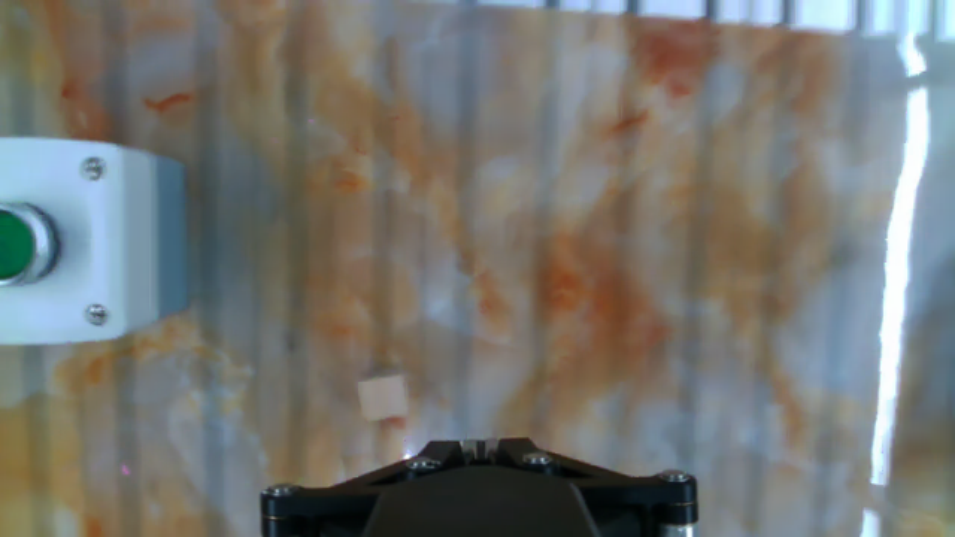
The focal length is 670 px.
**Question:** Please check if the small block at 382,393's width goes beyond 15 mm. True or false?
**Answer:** True.

